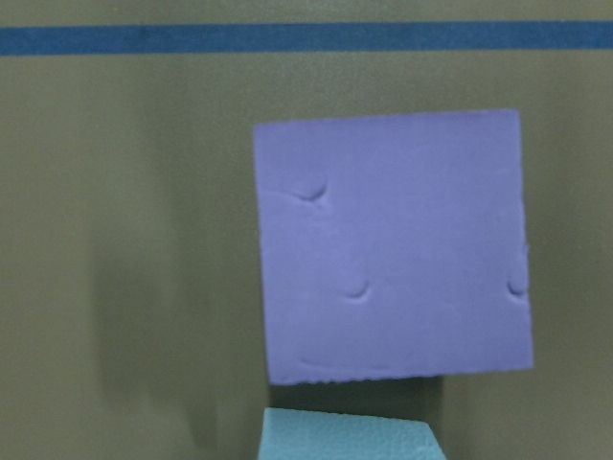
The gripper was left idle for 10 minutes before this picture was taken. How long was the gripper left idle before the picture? It was left idle for 10 minutes.
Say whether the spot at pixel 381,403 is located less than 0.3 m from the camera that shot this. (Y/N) Y
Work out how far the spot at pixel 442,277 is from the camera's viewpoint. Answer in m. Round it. about 0.10 m
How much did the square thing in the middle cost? I can't tell its price from the photo.
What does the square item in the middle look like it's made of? Probably foam
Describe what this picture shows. A square purple block with a few small dents sits on a dull greyish-brown surface, with a strip of blue along the top and a light blue piece at the bottom edge.
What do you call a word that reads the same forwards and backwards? A palindrome
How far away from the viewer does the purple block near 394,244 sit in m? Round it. about 0.10 m
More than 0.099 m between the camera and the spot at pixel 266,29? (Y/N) Y
